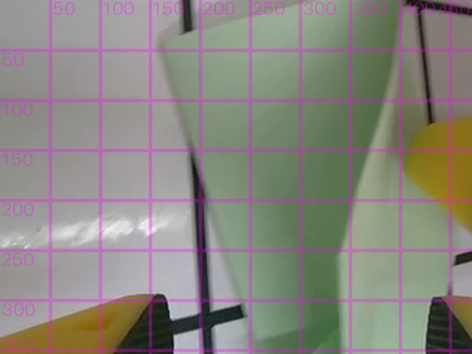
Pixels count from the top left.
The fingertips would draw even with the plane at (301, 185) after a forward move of 0.081 m.
